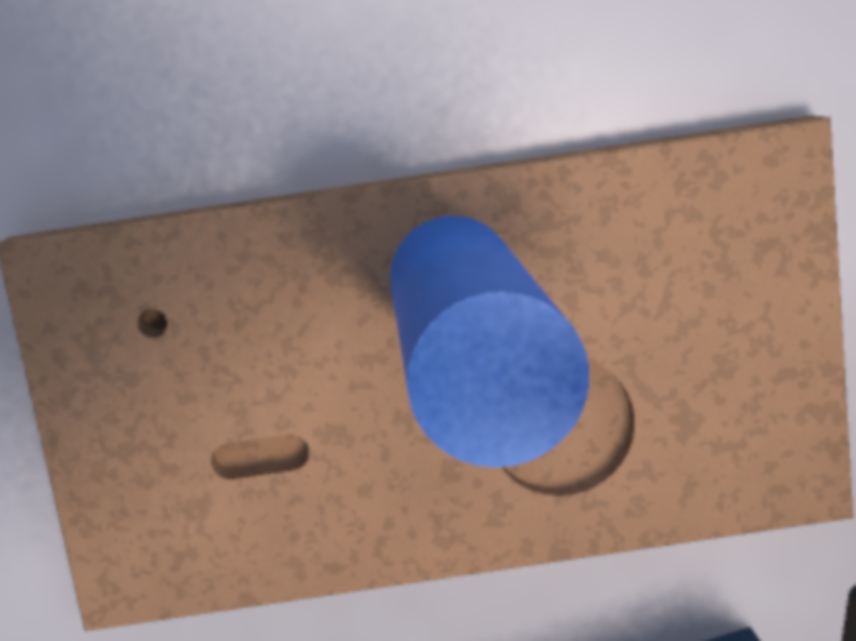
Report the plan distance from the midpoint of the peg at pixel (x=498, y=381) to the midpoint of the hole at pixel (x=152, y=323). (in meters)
0.059
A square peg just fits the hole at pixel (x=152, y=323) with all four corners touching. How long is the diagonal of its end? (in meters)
0.006
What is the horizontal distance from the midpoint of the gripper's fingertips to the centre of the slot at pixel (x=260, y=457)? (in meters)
0.032
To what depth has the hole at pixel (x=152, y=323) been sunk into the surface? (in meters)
0.007
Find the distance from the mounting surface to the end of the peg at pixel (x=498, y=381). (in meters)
0.067
